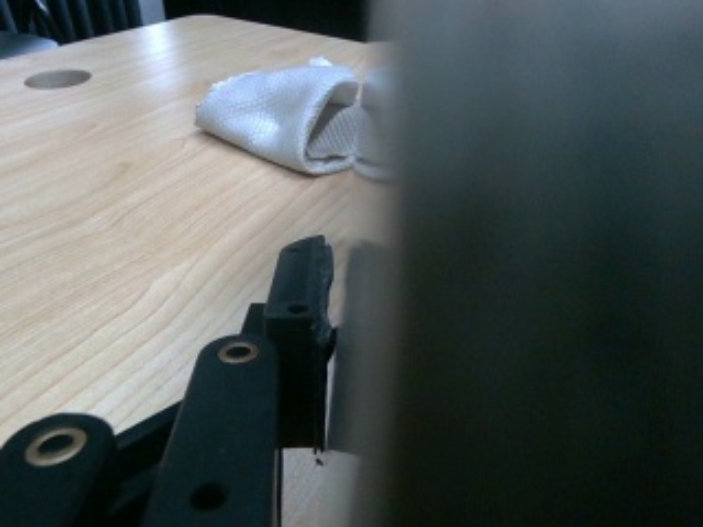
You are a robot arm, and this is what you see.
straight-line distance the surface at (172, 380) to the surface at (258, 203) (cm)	11.2
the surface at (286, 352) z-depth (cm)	8.3
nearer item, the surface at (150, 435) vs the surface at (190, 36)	surface at (150, 435)
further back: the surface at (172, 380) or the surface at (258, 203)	surface at (258, 203)
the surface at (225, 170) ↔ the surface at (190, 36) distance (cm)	30.7
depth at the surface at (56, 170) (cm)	25.6
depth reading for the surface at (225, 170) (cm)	26.6
